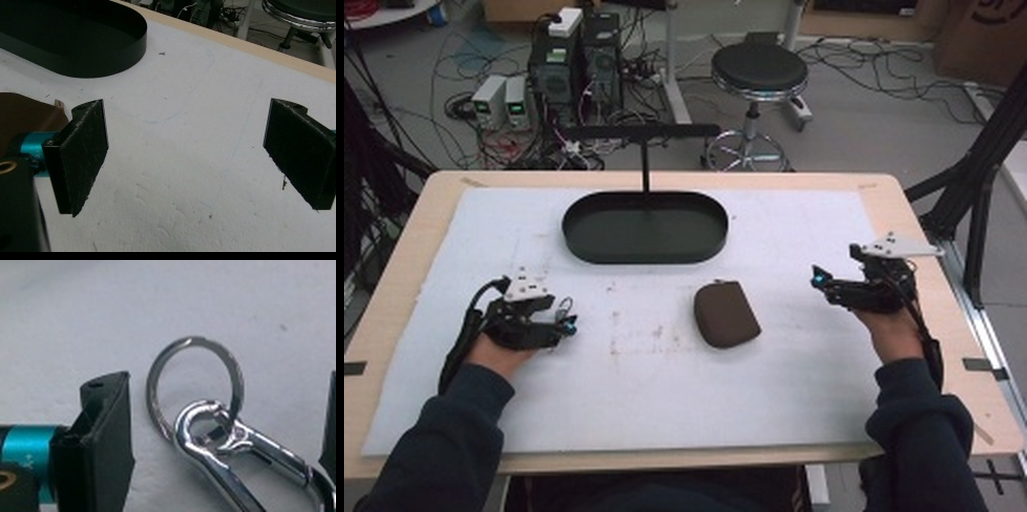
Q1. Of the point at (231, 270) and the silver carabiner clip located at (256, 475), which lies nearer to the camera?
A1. The silver carabiner clip located at (256, 475)

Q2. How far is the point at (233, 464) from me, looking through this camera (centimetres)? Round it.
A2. Approx. 11cm

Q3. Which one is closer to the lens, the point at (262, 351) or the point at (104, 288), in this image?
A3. The point at (262, 351)

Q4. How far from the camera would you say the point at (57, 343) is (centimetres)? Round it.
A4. Approx. 14cm

